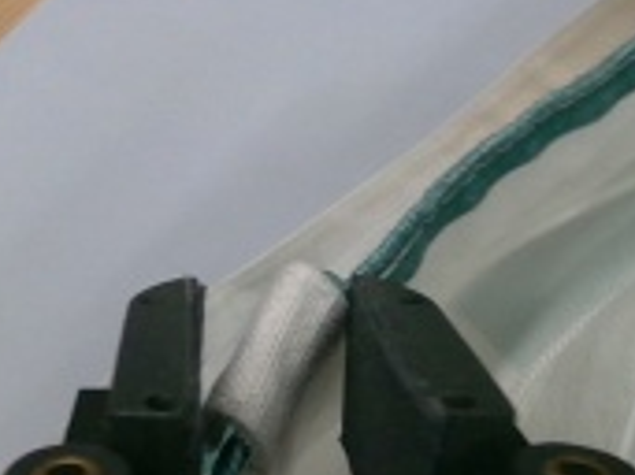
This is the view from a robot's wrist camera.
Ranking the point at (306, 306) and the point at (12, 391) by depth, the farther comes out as the point at (12, 391).
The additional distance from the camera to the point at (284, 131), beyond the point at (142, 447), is 25.7 cm.
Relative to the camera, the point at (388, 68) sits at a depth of 34.1 cm.
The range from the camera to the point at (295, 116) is 33.4 cm.
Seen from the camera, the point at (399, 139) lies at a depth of 32.4 cm.
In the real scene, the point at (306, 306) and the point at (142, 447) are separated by 3.4 cm, point to point.
